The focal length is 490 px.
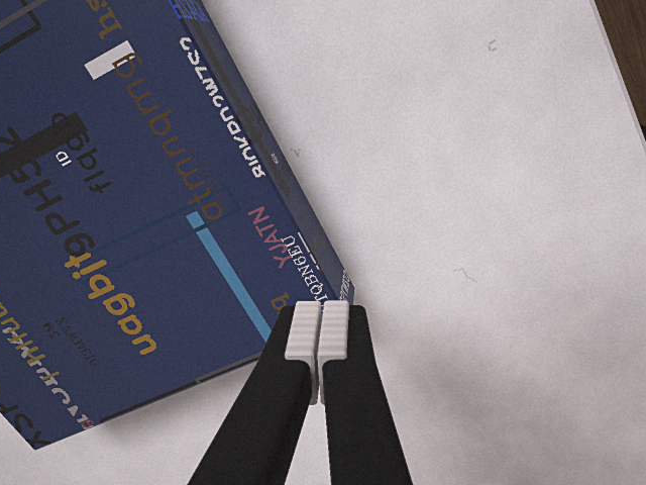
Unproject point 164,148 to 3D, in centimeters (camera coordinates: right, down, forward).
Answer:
(-4.1, -2.4, 13.0)

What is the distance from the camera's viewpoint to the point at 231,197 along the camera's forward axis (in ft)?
0.44

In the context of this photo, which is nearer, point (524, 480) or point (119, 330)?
point (119, 330)

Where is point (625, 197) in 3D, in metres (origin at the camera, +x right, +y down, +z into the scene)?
(0.097, -0.014, 0.148)

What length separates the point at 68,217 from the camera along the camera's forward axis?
5.52 inches

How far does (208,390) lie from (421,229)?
0.339 ft

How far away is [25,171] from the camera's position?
0.447 ft

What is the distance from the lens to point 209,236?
0.14m

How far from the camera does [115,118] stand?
12.8 cm

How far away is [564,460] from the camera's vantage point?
189mm

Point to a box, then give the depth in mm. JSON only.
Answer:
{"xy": [108, 209], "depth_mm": 138}

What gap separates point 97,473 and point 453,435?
15.0 centimetres

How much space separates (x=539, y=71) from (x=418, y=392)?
120 mm

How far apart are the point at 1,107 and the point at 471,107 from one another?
0.13 m

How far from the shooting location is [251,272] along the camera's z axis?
14.1cm

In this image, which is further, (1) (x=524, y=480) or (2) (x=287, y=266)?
(1) (x=524, y=480)

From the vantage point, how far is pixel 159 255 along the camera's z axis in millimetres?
142

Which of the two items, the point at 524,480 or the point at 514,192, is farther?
the point at 524,480
